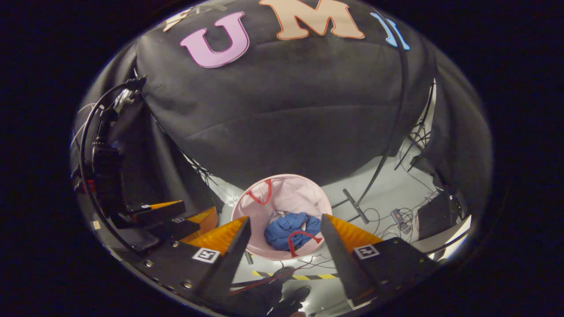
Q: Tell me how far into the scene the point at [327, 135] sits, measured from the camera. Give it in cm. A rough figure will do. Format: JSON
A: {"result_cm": 65}
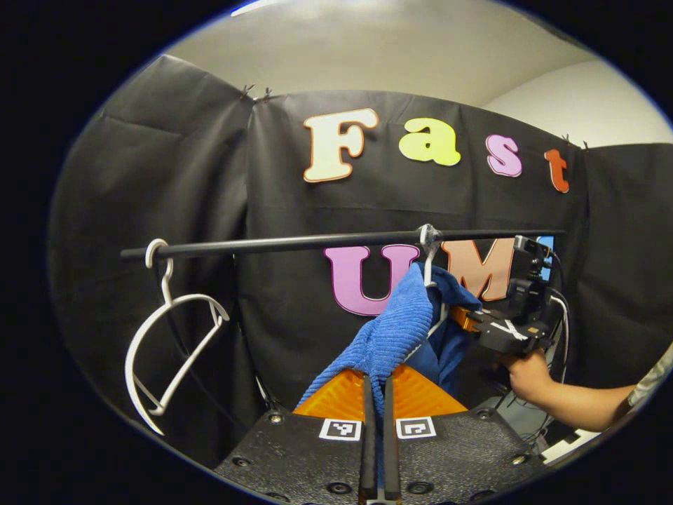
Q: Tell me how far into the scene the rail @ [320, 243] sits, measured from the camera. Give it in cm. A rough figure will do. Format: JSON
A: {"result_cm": 26}
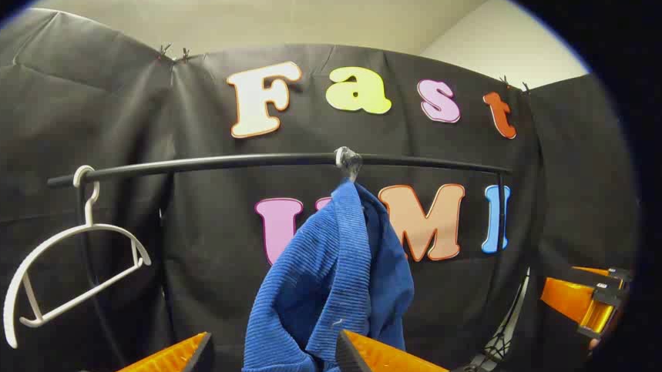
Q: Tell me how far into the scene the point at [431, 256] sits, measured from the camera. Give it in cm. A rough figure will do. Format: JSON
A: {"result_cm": 77}
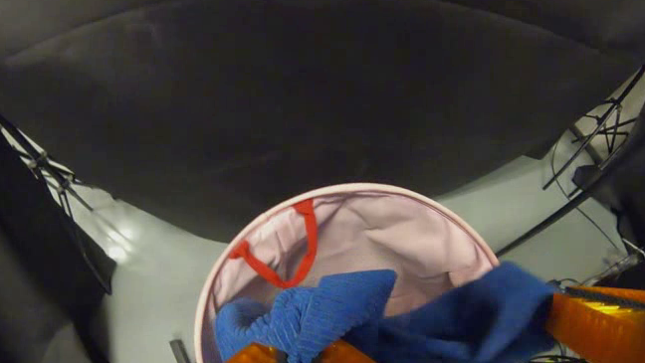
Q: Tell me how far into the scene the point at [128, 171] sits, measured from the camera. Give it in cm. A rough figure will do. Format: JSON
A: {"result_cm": 50}
